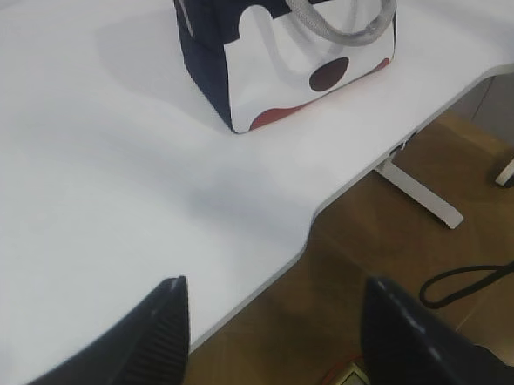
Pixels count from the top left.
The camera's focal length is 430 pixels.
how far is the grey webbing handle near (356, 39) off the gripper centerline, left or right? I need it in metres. right: 0.068 metres
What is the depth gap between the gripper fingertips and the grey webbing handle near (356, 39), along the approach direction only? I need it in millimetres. approx. 276 millimetres
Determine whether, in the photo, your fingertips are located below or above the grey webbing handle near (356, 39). below
